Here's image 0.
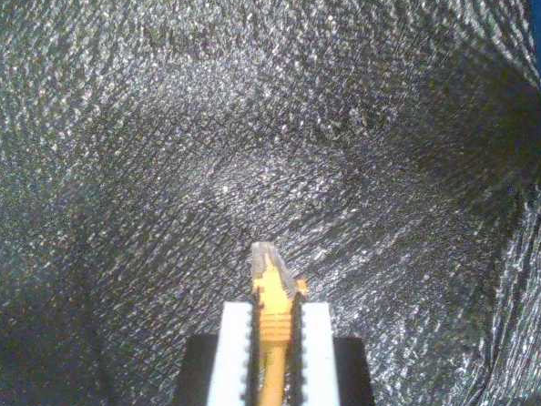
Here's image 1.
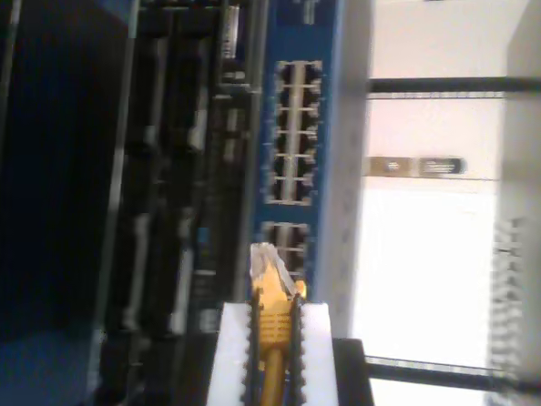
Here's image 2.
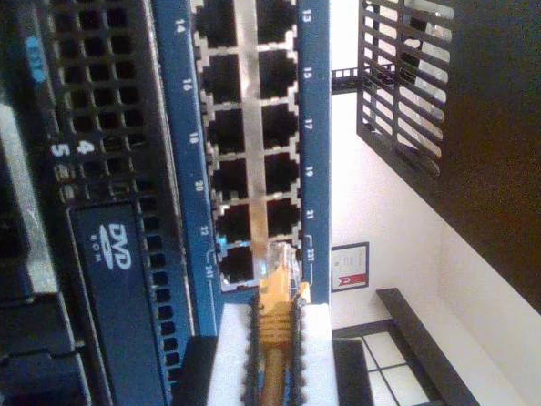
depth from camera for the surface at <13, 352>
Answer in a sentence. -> The surface at <13, 352> sits about 14.9 centimeters away.
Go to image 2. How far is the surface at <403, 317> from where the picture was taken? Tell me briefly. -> Looks like 413.1 centimeters.
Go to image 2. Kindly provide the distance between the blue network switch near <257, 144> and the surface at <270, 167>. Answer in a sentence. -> They're about 0.9 centimeters apart.
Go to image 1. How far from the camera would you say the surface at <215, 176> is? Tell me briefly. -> Somewhere near 33.7 centimeters.
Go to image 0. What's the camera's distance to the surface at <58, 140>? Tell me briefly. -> Estimated at 36.3 centimeters.
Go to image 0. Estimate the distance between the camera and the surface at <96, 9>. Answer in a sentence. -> The surface at <96, 9> sits about 36.5 centimeters away.
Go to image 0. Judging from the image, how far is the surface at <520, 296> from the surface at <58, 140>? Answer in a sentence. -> That's roughly 33.4 centimeters.
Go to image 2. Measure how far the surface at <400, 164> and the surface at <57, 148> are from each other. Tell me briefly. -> Straight line: 41.8 centimeters.
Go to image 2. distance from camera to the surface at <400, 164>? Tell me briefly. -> 51.1 centimeters.
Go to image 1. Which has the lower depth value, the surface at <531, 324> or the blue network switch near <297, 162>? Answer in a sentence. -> That's the blue network switch near <297, 162>.
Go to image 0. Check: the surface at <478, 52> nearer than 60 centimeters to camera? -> Yes
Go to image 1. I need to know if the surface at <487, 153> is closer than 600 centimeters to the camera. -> Yes
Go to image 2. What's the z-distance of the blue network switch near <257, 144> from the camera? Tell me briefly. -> Around 15.2 centimeters.
